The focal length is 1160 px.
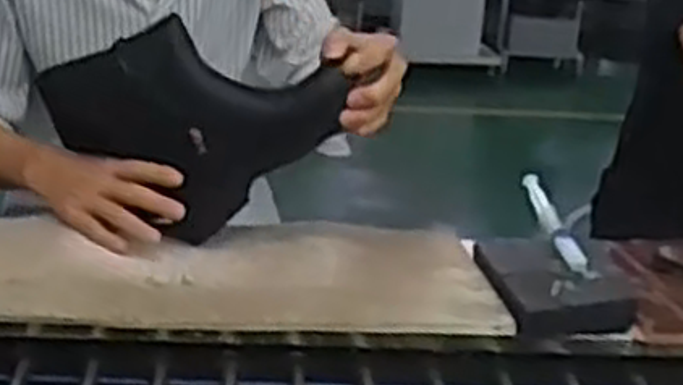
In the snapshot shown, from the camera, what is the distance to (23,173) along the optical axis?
128.5 centimetres

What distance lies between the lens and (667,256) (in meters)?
1.24

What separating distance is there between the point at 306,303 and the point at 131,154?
0.25m

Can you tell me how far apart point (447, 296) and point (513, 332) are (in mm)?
74

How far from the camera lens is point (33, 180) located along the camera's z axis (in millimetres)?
1275

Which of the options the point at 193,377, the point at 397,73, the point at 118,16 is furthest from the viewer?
the point at 118,16

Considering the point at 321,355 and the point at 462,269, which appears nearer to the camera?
the point at 321,355

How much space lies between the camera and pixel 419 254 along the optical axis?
4.114 feet

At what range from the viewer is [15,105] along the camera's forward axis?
4.572ft

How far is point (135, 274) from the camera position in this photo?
112.4 cm

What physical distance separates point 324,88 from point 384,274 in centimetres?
19.5

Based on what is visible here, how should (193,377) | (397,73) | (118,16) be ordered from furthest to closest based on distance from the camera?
1. (118,16)
2. (397,73)
3. (193,377)

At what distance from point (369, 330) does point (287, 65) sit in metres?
0.47

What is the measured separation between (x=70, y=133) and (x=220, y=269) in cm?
25.6

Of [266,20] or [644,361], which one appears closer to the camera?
[644,361]

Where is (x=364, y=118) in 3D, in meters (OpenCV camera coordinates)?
(0.022, -0.071, 1.139)

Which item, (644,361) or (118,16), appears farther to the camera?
(118,16)

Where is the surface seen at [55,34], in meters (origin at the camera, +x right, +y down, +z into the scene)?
(-0.340, -0.189, 1.367)

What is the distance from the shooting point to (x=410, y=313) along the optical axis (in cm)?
111.1

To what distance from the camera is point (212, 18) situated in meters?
1.44

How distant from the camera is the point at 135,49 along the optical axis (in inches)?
45.51

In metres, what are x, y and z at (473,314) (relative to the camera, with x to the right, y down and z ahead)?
(0.123, 0.115, 1.099)

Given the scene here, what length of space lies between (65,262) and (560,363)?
19.33 inches
